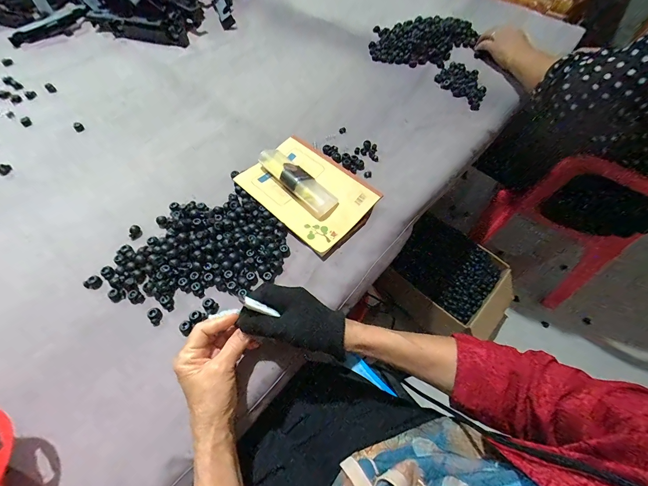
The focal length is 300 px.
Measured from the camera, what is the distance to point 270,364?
14.15 inches

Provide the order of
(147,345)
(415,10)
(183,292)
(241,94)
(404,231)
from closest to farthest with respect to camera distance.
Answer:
(147,345) → (183,292) → (404,231) → (241,94) → (415,10)

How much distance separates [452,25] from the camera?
2.485 ft

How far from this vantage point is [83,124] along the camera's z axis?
59.6 cm

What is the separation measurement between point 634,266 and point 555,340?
0.445 m

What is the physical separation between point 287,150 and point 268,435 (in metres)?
0.446

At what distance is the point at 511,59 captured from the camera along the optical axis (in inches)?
26.87

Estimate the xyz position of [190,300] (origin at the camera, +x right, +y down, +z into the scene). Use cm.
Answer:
(-18.1, 7.8, 40.1)

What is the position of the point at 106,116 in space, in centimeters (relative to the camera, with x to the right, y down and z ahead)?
(-44.3, -25.9, 60.5)

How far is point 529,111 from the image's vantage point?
0.571 metres

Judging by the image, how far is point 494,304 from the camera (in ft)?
3.091

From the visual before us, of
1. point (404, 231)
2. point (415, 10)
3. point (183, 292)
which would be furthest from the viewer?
point (415, 10)

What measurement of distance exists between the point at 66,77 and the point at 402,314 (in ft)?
3.227

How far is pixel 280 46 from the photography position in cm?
78.4

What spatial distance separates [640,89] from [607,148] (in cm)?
19.6

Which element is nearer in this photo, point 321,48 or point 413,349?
point 413,349

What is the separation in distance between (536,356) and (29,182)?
33.00 inches

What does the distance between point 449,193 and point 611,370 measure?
731mm

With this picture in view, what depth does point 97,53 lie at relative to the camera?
2.409ft

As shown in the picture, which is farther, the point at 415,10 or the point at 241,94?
the point at 415,10

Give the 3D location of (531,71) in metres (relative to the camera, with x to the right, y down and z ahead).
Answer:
(0.447, -0.370, 0.639)

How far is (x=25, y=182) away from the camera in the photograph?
53.8 centimetres

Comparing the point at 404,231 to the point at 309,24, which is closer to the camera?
the point at 404,231
